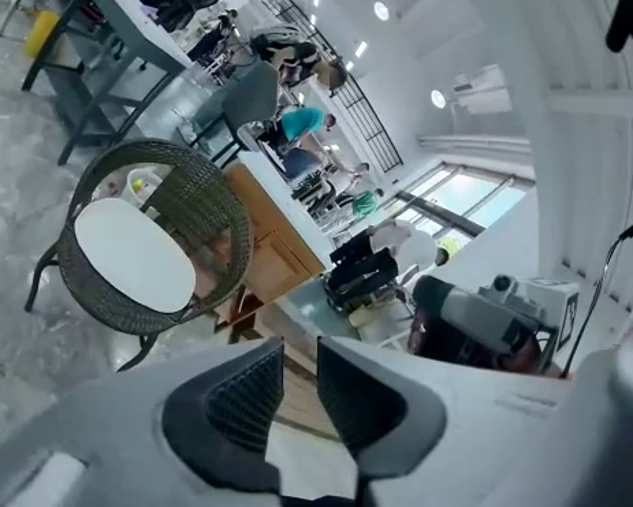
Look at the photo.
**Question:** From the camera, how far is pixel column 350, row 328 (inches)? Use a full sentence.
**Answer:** The camera sees pixel column 350, row 328 at a depth of 103.5 in.

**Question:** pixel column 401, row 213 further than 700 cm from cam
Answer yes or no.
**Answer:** no

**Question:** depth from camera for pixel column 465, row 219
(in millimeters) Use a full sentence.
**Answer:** Pixel column 465, row 219 lies at roughly 3431 mm from the camera.

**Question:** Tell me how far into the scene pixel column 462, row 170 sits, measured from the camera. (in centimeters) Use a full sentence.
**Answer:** Pixel column 462, row 170 has a depth from the camera of 455.9 cm.

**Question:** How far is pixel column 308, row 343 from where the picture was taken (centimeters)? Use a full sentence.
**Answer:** The distance from the camera to pixel column 308, row 343 is 153.6 cm.

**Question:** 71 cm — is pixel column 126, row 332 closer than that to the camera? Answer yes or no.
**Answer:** yes

